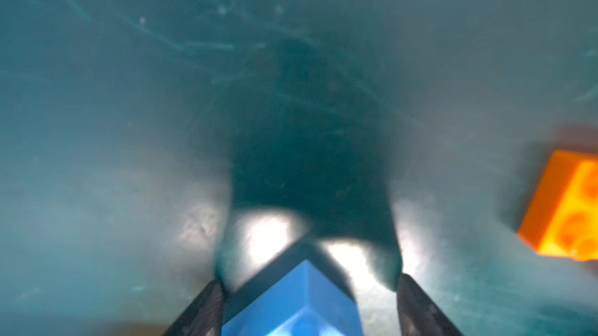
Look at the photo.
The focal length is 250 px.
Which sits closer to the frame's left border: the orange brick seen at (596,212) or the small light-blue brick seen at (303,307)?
the small light-blue brick
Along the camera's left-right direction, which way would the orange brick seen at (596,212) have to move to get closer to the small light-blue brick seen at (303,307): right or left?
left
